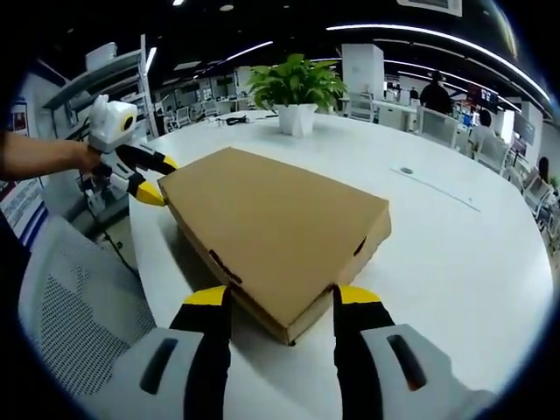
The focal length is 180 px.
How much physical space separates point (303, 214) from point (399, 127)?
320.3 centimetres

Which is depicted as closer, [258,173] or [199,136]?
[258,173]

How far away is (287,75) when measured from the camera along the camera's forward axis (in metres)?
0.54

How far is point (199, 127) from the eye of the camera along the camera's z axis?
1187mm

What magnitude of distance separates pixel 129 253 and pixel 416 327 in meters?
1.89

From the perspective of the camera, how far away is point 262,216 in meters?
0.15

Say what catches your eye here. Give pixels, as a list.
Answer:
- white mesh-backed chair [70, 307]

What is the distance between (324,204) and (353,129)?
30.77 inches

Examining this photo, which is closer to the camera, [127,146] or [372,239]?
[372,239]

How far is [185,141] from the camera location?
87.5cm

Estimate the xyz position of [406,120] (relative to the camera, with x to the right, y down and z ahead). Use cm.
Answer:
(222.1, -153.8, 245.3)

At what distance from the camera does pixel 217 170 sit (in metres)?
0.23

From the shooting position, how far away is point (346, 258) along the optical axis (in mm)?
114

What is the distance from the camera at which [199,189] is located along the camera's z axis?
19.8 cm

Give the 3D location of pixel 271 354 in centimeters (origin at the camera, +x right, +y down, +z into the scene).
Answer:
(-0.9, 14.5, 13.8)

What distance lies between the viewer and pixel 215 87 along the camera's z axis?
18.489 feet

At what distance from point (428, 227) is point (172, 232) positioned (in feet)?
1.50

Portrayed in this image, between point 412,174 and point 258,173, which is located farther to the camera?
point 412,174
